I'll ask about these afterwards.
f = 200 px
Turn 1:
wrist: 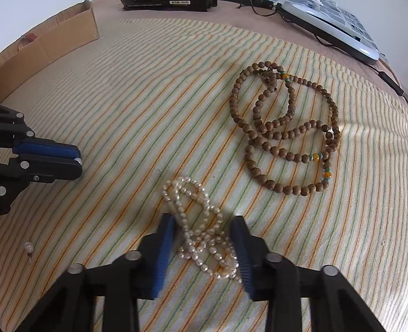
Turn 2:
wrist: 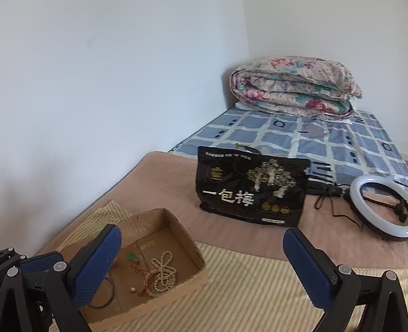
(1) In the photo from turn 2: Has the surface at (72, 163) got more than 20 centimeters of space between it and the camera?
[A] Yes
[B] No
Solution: [A]
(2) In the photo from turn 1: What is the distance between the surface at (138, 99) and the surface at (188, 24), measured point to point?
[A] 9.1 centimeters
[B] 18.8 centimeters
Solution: [B]
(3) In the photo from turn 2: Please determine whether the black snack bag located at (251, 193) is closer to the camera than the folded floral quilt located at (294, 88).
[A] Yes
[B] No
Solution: [A]
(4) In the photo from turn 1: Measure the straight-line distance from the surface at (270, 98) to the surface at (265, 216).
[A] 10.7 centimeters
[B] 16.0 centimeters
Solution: [A]
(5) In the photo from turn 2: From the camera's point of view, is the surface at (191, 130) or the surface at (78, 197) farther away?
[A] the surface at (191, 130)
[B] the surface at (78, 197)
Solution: [A]
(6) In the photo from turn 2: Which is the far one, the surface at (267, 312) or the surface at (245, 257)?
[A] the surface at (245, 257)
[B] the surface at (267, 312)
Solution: [A]
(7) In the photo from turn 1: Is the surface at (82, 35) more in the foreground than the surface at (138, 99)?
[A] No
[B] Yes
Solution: [A]
